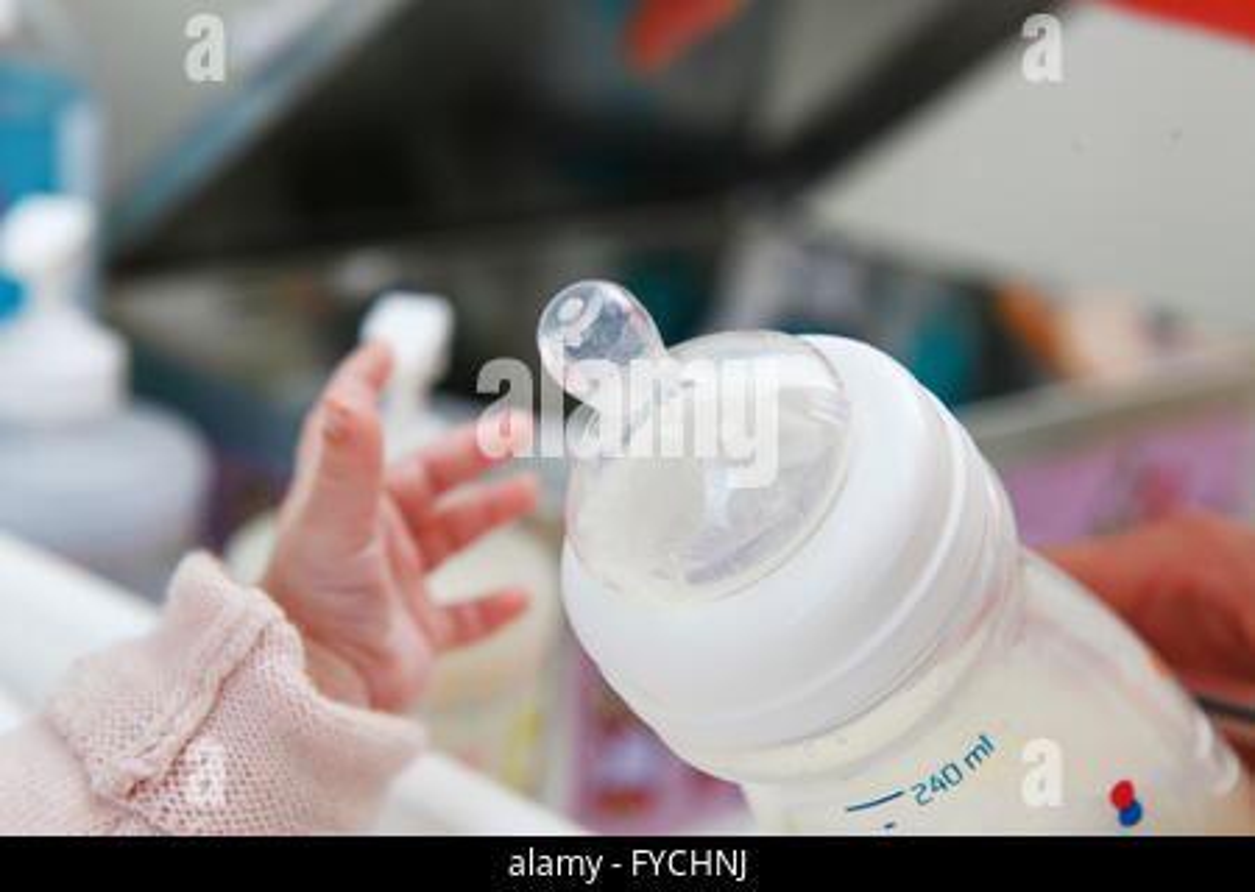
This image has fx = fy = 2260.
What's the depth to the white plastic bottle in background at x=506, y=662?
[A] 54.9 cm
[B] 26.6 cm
A
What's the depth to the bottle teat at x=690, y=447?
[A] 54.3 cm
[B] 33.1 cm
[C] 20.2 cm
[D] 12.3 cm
B
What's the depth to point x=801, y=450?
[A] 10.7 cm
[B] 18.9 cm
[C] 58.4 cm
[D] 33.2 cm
D
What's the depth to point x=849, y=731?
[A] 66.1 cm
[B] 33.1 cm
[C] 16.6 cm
B
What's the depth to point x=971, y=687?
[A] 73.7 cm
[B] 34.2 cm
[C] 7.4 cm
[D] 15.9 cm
B
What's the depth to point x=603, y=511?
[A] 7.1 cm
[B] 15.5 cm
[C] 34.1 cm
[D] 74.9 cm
C
